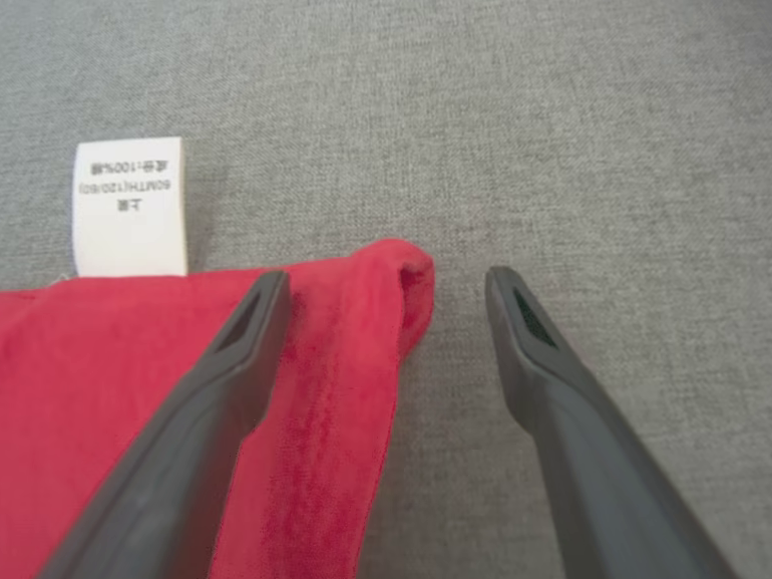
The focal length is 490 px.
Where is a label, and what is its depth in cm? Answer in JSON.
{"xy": [129, 201], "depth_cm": 11.7}
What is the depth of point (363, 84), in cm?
14.9
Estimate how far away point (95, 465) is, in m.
0.105
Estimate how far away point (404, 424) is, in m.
0.104
